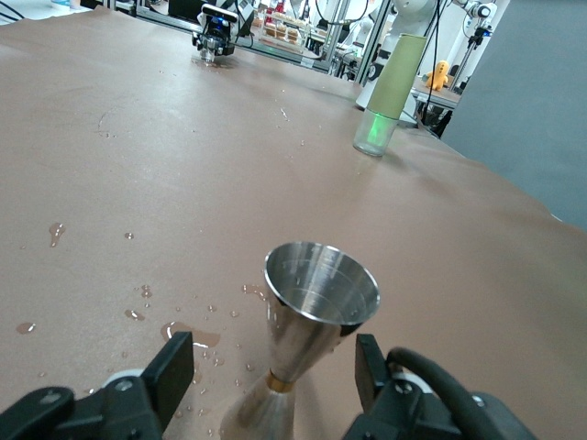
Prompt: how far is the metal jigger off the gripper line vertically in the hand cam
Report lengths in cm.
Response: 3.1 centimetres up

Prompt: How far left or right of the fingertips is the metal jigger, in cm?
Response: 2.3 centimetres right

